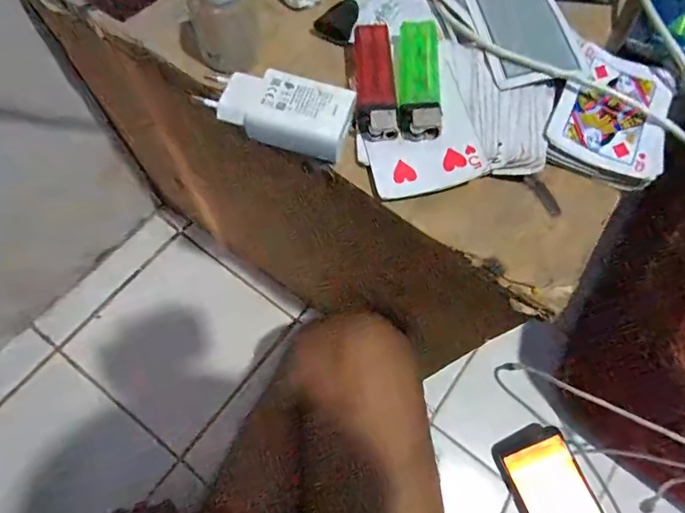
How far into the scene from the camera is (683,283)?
36.8cm

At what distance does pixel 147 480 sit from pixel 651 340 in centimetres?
52.1

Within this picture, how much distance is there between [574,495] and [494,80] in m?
0.45

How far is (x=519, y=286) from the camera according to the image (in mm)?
231

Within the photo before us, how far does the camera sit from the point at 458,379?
533 millimetres

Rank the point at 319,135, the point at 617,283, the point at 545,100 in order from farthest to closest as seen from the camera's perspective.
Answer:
the point at 617,283 > the point at 545,100 > the point at 319,135

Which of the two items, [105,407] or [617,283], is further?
[105,407]

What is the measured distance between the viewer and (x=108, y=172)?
549 mm

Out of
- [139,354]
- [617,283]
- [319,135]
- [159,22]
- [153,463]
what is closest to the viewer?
[319,135]

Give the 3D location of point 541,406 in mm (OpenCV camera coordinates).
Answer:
(243, 182, 532)

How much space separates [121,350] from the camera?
0.56 meters

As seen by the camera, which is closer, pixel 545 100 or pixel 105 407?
pixel 545 100

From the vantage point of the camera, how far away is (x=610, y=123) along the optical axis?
263mm

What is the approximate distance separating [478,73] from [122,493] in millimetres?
513

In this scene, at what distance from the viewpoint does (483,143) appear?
0.25 meters

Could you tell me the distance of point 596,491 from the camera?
49.8 centimetres

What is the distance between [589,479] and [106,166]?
2.222 feet

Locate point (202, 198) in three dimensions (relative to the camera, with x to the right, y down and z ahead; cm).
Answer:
(-16.6, -6.9, 53.7)

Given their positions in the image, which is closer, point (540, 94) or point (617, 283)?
point (540, 94)

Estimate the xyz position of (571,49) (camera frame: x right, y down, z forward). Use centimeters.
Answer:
(14.3, -13.0, 27.6)

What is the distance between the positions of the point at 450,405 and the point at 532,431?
4.16 inches

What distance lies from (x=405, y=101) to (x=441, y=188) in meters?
0.06

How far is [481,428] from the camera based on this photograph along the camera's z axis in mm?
523
